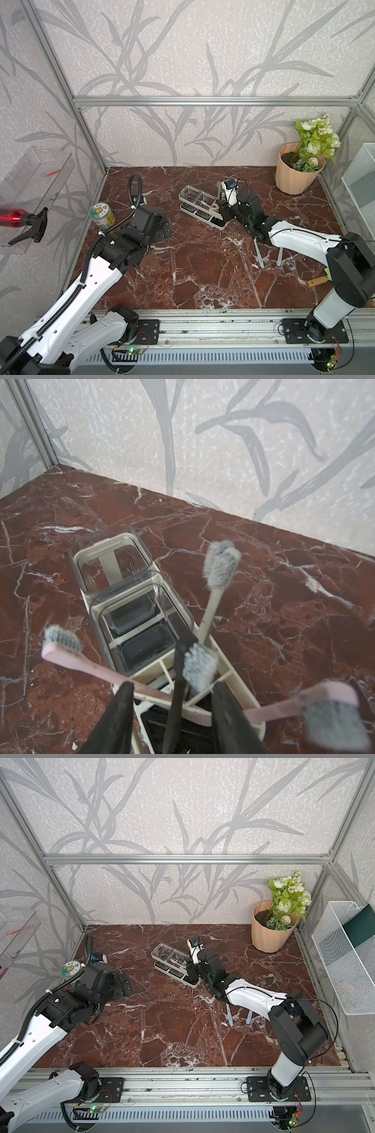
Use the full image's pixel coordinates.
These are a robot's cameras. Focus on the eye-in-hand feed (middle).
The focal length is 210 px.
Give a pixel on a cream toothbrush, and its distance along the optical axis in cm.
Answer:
(215, 603), 13.4 cm

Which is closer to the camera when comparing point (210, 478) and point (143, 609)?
point (143, 609)

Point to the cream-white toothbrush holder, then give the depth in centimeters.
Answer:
(103, 549), 26.0 centimeters

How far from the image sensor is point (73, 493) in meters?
0.49

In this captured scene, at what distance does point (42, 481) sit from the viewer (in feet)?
1.72

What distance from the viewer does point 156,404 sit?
0.40 meters

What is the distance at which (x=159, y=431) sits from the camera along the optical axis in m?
0.43

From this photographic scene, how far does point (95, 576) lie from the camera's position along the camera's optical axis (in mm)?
346

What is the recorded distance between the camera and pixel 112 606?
208 mm

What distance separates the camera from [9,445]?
1.676 feet

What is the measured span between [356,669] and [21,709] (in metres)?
0.39

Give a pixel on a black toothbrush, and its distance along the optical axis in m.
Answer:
(178, 702), 0.099 m

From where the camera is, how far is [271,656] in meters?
0.28

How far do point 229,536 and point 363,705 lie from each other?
0.27 meters

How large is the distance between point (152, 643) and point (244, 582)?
16.6 centimetres

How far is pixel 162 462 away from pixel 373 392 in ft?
1.11

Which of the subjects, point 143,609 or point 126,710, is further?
point 143,609

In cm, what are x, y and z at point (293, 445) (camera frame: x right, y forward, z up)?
(16.4, 35.2, 17.6)

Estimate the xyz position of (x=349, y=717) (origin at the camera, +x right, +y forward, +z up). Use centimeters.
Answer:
(4.9, 7.0, -4.3)

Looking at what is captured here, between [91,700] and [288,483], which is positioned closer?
[91,700]
